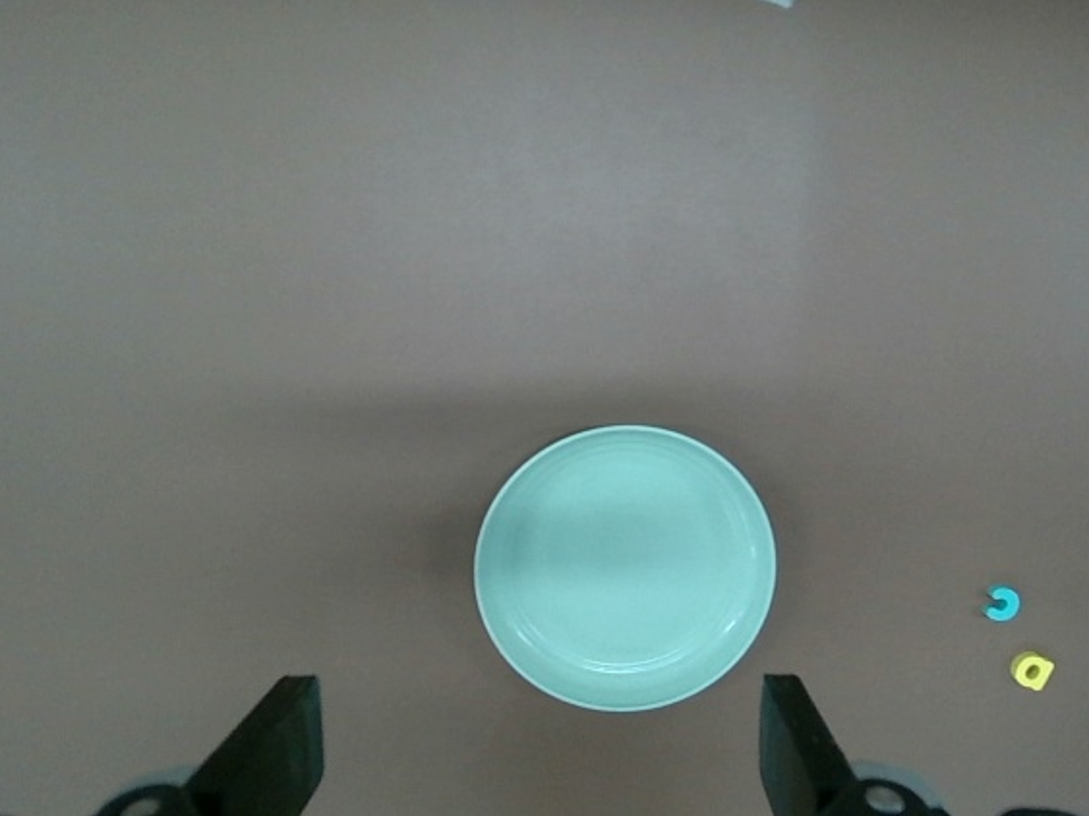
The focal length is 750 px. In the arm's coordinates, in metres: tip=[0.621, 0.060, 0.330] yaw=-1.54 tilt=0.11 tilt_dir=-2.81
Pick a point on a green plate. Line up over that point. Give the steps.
Green plate: at (629, 559)
Going straight down, the gripper lands at: (558, 407)
Offset right in the picture ≈ 0.046 m
Offset up in the picture ≈ -0.105 m
Picture right, in the arm's axes = (cos(yaw), sin(yaw)) = (cos(-1.54), sin(-1.54)) = (0.031, -1.000)
Picture up, in the arm's axes = (-sin(yaw), cos(yaw)) = (1.000, 0.031)
Move = offset right × picture right + offset up × picture up = 0.046 × (0.031, -1.000) + (-0.105) × (1.000, 0.031) = (-0.104, -0.049) m
Goal = tip + move = (0.621, 0.060) + (-0.104, -0.049) = (0.517, 0.011) m
Length of the move = √((-0.104)² + (-0.049)²) = 0.115 m
Already lined up (within 0.02 m)? 0.115 ≥ 0.02, so no
